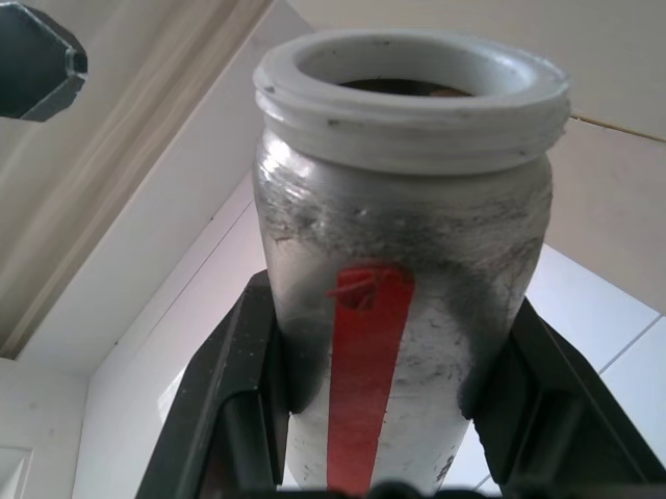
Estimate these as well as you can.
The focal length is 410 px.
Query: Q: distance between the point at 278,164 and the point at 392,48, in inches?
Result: 1 in
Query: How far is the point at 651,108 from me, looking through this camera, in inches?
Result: 7 in
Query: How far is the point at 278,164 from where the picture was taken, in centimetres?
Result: 6 cm
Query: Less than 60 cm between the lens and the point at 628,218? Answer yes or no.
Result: yes
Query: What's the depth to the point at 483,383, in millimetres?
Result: 71 mm
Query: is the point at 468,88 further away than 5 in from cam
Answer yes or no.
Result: no
